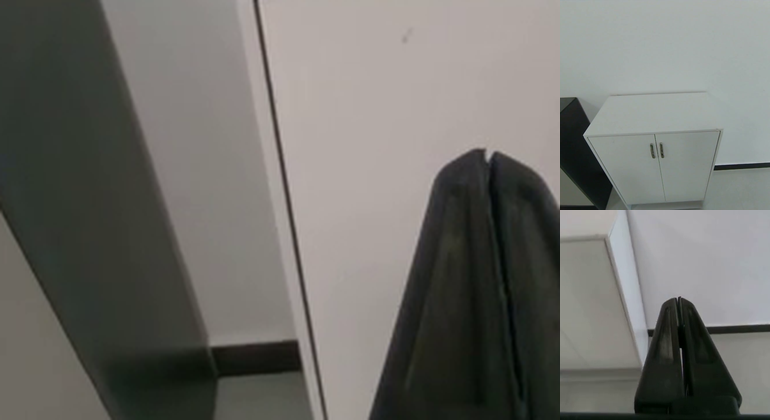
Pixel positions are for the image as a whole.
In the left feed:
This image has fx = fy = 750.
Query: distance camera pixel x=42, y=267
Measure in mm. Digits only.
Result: 579
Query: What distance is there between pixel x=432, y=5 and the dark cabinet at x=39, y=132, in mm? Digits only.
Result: 311
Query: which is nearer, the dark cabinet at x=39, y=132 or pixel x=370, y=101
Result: pixel x=370, y=101
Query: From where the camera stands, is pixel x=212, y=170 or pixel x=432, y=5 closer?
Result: pixel x=432, y=5
